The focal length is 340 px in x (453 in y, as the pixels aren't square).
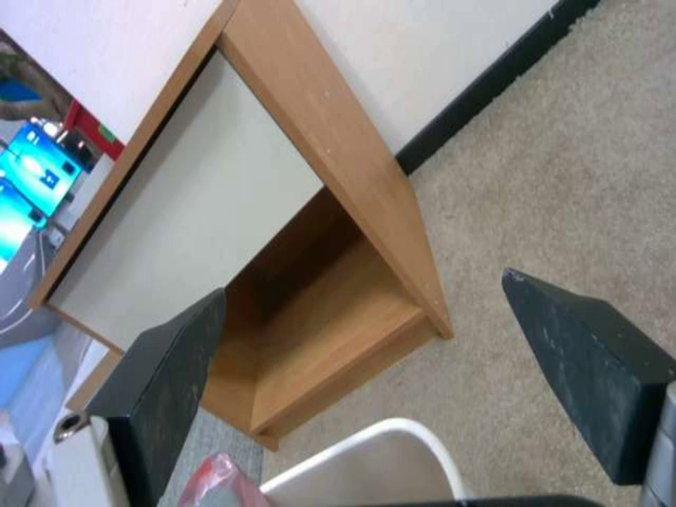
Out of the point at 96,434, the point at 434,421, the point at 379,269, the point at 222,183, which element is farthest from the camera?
the point at 379,269

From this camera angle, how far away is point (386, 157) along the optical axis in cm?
68.4

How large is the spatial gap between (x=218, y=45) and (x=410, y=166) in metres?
0.555

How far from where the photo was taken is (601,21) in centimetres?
63.5

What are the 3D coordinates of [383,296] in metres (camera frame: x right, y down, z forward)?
(0.076, 0.052, 0.575)

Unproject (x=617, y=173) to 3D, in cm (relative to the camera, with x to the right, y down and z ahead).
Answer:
(40.0, -8.7, 48.7)

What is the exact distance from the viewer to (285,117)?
1.149 ft

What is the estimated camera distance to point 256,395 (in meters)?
0.679

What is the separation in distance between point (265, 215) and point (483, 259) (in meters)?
0.365

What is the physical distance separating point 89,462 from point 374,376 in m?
0.562

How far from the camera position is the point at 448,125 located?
0.770 meters

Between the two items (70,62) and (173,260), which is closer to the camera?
(173,260)

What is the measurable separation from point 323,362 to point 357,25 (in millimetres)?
475

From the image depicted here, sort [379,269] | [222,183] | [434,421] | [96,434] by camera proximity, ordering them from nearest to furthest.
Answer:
[96,434] < [222,183] < [434,421] < [379,269]

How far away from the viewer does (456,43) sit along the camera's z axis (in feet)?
2.242

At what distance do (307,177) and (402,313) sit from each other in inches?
9.34

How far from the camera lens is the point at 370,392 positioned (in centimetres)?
58.8

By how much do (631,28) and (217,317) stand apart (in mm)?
779

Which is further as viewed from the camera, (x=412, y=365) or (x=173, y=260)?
(x=412, y=365)

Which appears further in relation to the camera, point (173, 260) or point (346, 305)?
point (346, 305)

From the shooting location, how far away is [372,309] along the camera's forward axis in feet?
1.893

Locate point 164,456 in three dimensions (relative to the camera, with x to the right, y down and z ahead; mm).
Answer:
(-43, 37, 84)

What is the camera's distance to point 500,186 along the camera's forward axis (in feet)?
2.043
